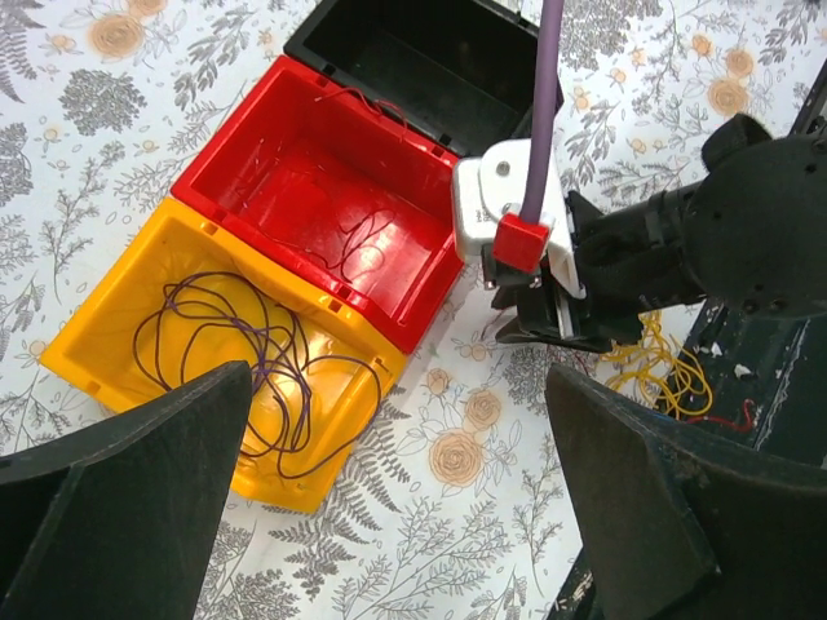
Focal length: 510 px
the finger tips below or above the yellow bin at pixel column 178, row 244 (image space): below
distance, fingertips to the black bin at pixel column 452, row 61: 0.353 m
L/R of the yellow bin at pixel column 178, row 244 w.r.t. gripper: left
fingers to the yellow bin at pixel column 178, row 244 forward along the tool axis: 0.160 m
